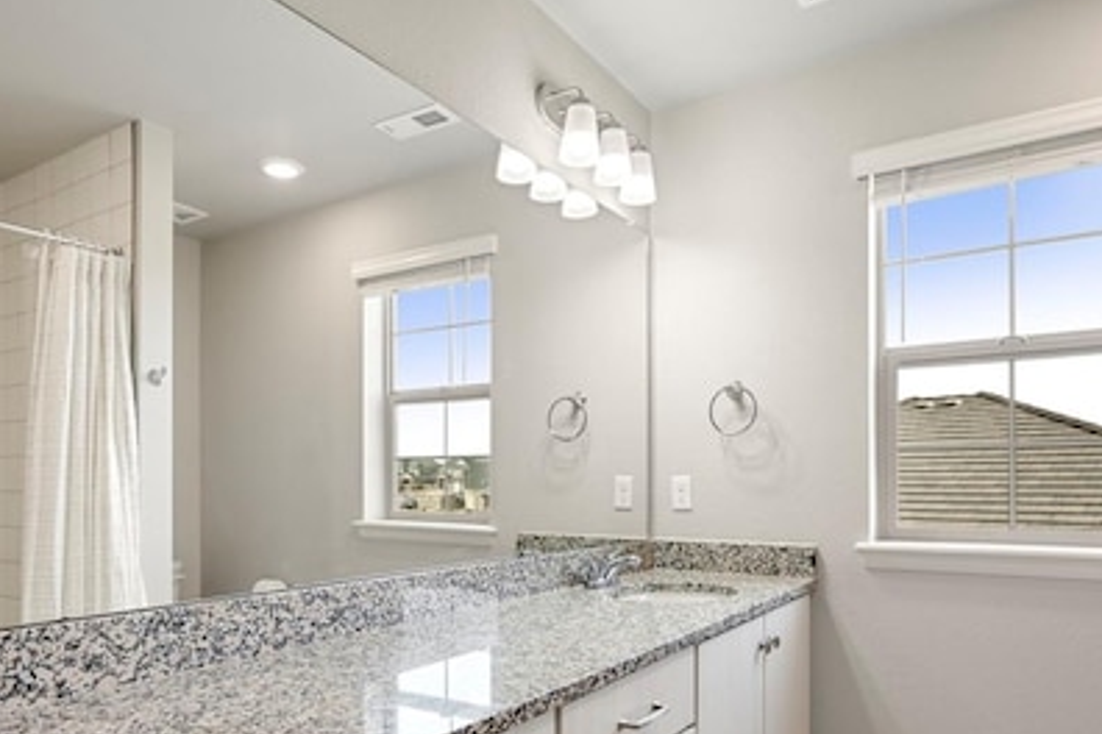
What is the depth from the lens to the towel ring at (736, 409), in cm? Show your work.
Edges: (733, 381), (733, 438)
Actual size across the line of sight ≈ 19.0 cm
Size in the image = 438 − 381 = 57 px
Focal length ≈ 760 px
Depth = focal length × actual size ÷ size in the image = 760 × 19.0 ÷ 57 = 253.3 cm
